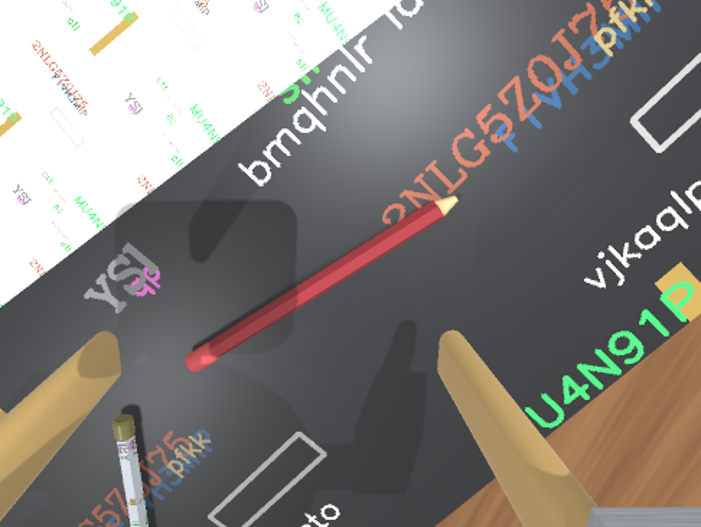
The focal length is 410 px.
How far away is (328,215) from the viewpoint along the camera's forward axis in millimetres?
155

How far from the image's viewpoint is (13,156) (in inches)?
5.49

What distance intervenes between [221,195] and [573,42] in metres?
0.14

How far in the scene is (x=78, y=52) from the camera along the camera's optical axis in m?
0.13

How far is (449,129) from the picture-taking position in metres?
0.15

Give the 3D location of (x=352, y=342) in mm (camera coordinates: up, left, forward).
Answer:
(-32, 0, 170)

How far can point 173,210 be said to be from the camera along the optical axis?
5.90 inches

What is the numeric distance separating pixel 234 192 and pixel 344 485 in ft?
0.45

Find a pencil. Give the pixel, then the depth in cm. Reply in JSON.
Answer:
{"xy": [320, 282], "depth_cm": 15.4}

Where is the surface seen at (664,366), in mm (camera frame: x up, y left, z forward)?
(-41, -126, 183)

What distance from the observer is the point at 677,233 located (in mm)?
167

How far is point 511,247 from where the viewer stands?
0.16m

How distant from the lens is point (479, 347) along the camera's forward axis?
174mm
